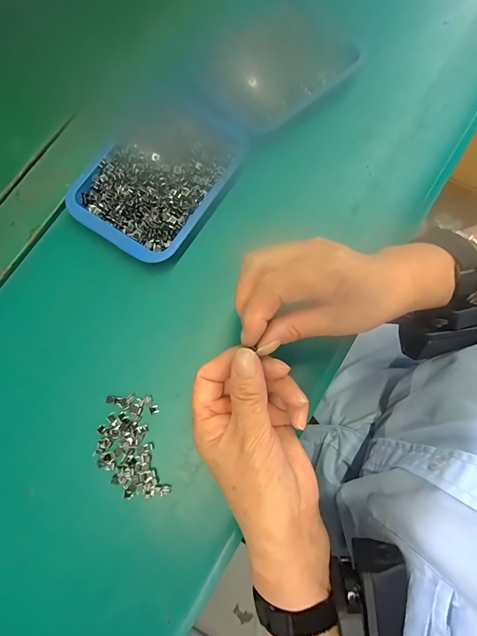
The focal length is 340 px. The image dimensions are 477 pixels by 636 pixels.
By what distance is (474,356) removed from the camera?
0.26 meters

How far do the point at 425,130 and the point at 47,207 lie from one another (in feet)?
1.27

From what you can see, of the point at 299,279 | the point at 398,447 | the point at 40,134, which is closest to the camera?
the point at 299,279

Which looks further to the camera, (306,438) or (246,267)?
(306,438)

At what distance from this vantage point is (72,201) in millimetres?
309

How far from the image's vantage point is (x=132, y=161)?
307 mm

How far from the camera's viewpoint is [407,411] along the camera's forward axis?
0.29 meters

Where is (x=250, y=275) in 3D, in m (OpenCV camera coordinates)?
(0.007, -0.026, 0.206)

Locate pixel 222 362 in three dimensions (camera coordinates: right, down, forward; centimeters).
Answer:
(-1.1, 3.0, 22.9)

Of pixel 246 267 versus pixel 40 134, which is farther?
pixel 40 134

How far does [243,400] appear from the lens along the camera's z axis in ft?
0.68

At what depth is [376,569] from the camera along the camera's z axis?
7.78 inches

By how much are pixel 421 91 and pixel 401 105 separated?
28mm

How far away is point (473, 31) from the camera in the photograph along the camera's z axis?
0.36m

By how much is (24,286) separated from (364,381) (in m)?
0.39

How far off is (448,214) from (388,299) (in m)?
1.00

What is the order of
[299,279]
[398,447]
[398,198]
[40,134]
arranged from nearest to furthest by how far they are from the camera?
1. [299,279]
2. [398,447]
3. [398,198]
4. [40,134]

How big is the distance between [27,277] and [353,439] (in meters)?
0.37

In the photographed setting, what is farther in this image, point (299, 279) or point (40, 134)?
point (40, 134)

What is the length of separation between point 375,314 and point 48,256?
0.30m

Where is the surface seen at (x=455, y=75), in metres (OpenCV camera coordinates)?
(0.230, -0.257, 0.360)

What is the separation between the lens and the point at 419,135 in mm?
348

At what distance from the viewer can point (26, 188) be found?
0.33 meters
